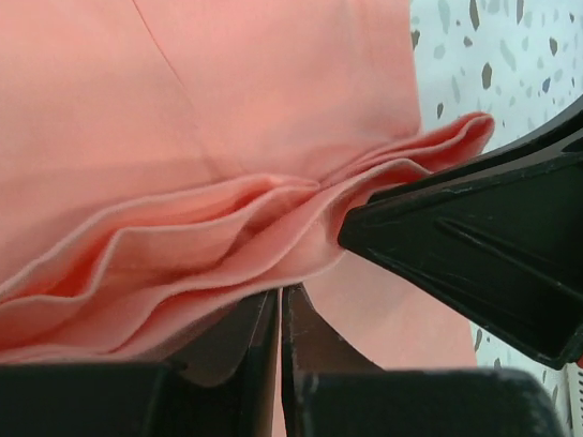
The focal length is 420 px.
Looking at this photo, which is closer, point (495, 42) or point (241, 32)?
point (241, 32)

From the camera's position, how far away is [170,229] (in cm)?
12.8

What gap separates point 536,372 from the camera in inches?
15.11

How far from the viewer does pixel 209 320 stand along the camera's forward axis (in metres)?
0.13

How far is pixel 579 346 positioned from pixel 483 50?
0.765ft

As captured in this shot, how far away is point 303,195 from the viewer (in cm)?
15.9

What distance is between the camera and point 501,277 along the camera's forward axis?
0.436 feet

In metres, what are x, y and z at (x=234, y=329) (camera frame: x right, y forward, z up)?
(-0.012, 0.091, -0.024)

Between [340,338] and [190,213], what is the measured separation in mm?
72

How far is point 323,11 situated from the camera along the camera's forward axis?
0.585 feet

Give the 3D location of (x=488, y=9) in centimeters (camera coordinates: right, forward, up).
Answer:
(13.9, 28.6, 14.8)

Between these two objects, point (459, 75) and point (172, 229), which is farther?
point (459, 75)

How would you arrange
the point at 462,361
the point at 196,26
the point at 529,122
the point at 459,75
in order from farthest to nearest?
the point at 529,122 > the point at 459,75 > the point at 462,361 > the point at 196,26

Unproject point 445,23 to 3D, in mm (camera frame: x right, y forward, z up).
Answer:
(96, 254, 122)

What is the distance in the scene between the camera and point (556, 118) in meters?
0.15

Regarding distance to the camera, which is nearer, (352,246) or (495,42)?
(352,246)

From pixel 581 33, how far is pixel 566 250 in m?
0.40

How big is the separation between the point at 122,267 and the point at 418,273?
0.10 meters

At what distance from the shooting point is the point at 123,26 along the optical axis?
12.9 cm

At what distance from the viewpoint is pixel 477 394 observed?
0.103ft

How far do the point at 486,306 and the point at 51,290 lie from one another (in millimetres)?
132

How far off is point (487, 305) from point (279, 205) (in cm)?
7.9

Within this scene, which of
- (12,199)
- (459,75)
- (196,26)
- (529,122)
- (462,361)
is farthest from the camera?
(529,122)
